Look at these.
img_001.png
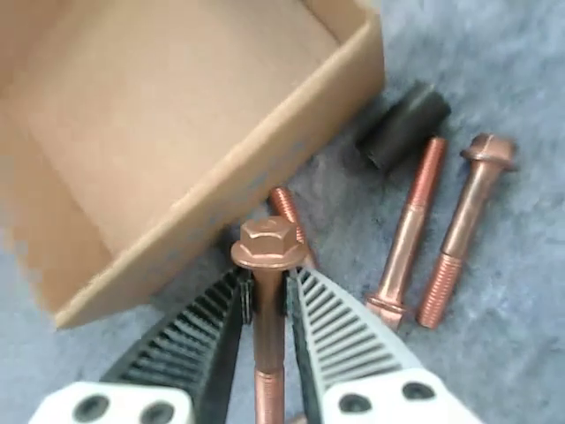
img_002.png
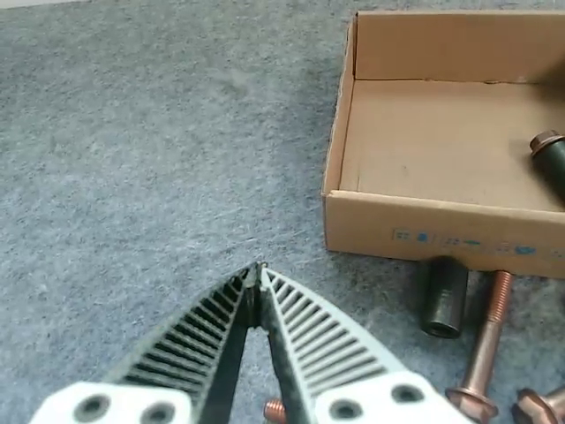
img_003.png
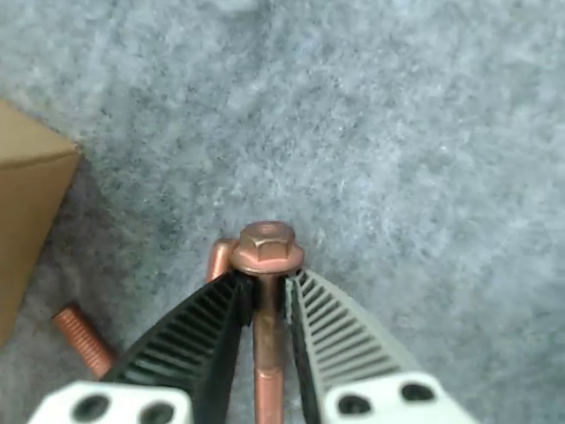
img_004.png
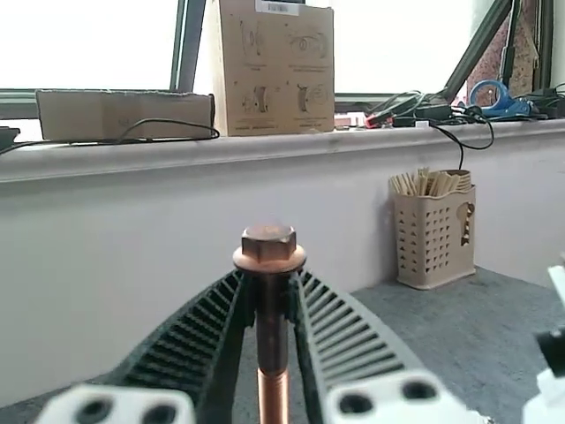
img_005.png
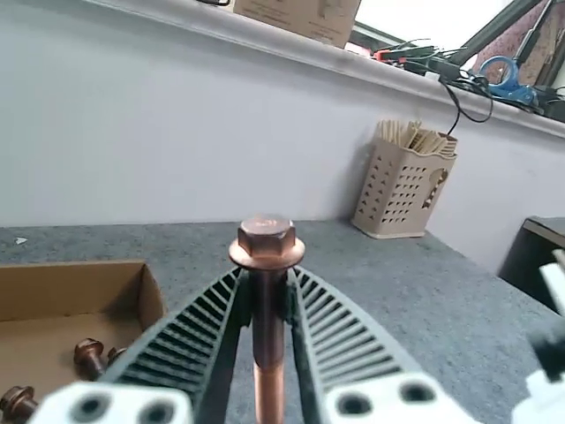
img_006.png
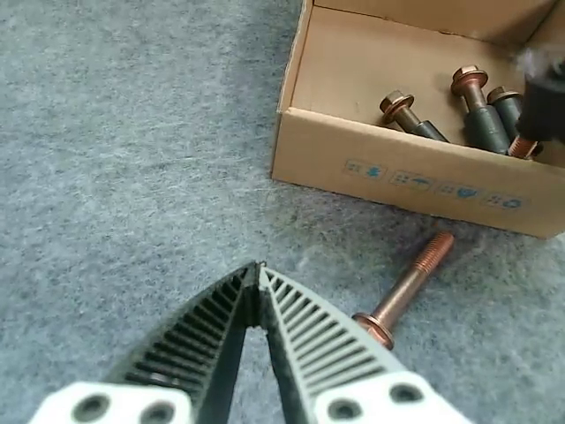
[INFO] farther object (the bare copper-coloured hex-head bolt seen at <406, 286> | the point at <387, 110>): the point at <387, 110>
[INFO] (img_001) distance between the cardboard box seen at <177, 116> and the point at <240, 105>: 32 mm
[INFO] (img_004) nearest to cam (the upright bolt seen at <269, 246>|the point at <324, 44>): the upright bolt seen at <269, 246>
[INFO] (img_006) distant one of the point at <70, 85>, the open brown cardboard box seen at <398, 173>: the point at <70, 85>
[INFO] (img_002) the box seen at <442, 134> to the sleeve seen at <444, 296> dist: 117 mm
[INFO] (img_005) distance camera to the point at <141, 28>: 419 mm
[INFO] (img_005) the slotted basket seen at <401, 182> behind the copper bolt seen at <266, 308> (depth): 559 mm
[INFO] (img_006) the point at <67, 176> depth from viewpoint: 195 mm
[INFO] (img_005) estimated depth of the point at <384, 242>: 692 mm
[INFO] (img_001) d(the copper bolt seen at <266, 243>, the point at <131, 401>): 60 mm
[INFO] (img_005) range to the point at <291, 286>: 116 mm
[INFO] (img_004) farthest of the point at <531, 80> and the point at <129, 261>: the point at <531, 80>
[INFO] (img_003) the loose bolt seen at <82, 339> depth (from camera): 132 mm
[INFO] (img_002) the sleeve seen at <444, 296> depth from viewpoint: 183 mm
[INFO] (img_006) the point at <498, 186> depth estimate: 173 mm
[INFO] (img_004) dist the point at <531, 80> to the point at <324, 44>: 1064 mm
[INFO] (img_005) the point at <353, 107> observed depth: 635 mm
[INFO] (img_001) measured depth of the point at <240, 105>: 182 mm
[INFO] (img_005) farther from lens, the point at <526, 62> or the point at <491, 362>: the point at <526, 62>
